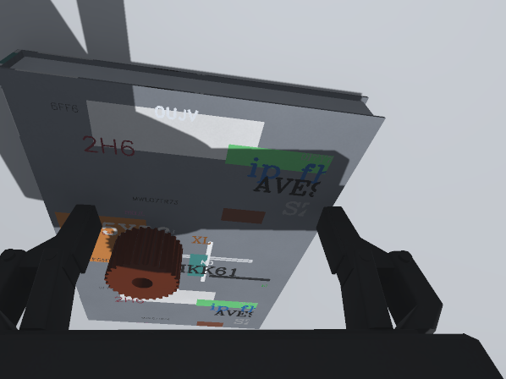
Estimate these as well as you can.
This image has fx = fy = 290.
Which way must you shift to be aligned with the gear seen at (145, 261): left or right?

Left

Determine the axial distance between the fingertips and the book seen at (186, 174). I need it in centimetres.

0.6 centimetres

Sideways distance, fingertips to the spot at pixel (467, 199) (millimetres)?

Right: 143 millimetres

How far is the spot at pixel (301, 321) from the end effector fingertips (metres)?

0.199 metres

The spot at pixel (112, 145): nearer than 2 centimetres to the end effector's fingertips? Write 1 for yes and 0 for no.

0

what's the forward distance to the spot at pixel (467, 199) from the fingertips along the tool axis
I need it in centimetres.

2.3 centimetres

